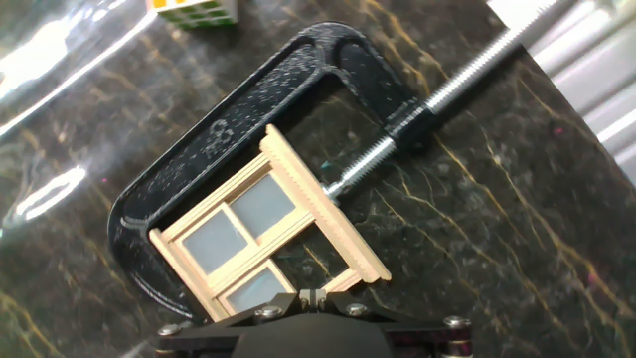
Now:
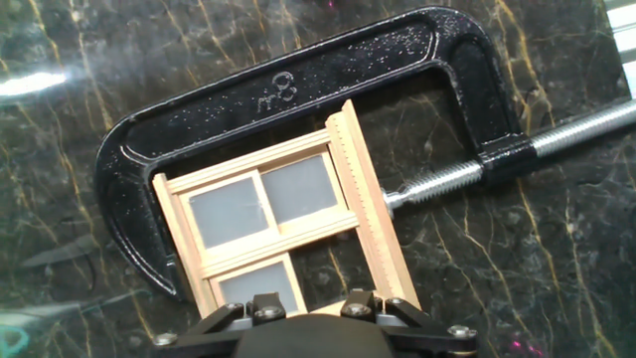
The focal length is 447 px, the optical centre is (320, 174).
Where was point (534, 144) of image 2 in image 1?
[428, 105]
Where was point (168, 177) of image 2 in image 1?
[161, 230]
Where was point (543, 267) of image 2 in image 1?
[485, 201]
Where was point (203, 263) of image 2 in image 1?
[208, 286]
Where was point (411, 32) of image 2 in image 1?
[300, 53]
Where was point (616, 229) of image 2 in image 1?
[539, 146]
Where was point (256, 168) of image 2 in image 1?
[223, 201]
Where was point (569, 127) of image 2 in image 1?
[455, 78]
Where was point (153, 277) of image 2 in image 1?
[175, 309]
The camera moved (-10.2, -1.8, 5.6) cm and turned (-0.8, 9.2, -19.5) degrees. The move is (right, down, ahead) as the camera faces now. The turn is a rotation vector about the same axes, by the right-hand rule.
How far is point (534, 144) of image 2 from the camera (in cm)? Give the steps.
In image 1: (428, 105)
Lens distortion: small
Corrected for the turn = (428, 105) rotated by (0.8, -9.2, 19.5) degrees = (373, 128)
Shift in x = 373 − 534 = -161 px
Pixels from centre = 373 − 320 = 53 px
Depth = (focal length × move right − pixels from centre × move ahead) ÷ shift = (447 × (-10.2) − 53 × 5.6) ÷ (-161) = (-4559.4 − 296.8) ÷ (-161) = -4856.2 ÷ (-161) = 30.2 cm
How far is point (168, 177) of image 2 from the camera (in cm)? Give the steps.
In image 1: (161, 230)
Lens distortion: small
Corrected for the turn = (161, 230) rotated by (0.8, -9.2, 19.5) degrees = (66, 155)
Shift in x = 66 − 168 = -102 px
Pixels from centre = 66 − 320 = -254 px
Depth = (focal length × move right − pixels from centre × move ahead) ÷ shift = (447 × (-10.2) − (-254) × 5.6) ÷ (-102) = (-4559.4 − (-1422.4)) ÷ (-102) = -3137 ÷ (-102) = 30.8 cm
